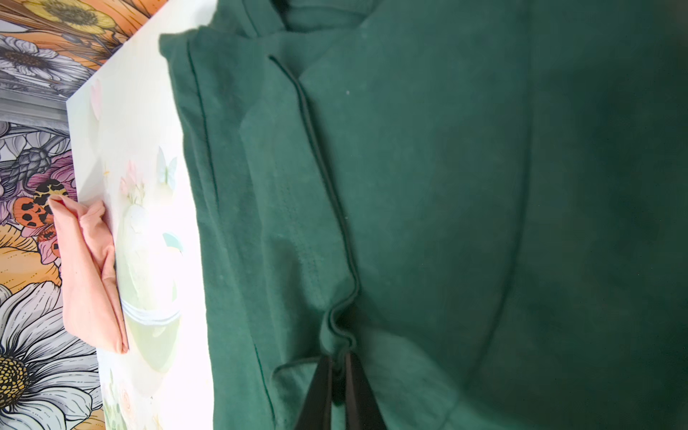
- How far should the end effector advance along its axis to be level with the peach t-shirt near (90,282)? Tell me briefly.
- Roughly 21.2 cm.
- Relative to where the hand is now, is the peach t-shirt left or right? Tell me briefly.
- It's left for the peach t-shirt.
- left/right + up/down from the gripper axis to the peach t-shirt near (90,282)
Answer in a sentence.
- Move the gripper 36.2 cm to the left and 13.8 cm down.
